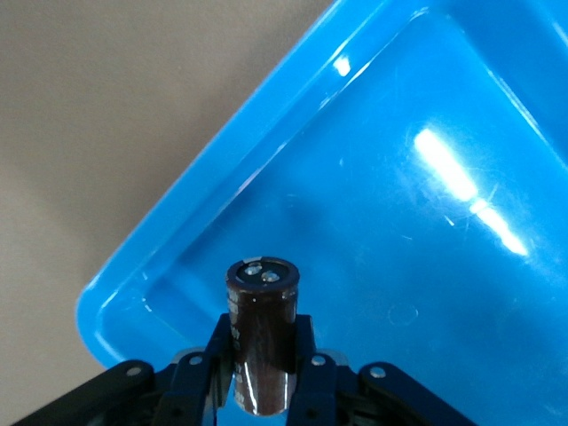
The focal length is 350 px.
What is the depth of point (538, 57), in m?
0.129
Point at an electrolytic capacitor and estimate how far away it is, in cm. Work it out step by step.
Location: (261, 283)
Endpoints: (232, 336), (294, 336)
Apparent size = 294 - 232 = 62 px
Actual size ≈ 2.4 cm
Depth = focal length × actual size / apparent size = 350 × 2.4 / 62 = 13.5 cm
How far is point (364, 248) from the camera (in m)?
0.177
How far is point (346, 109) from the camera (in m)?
0.153
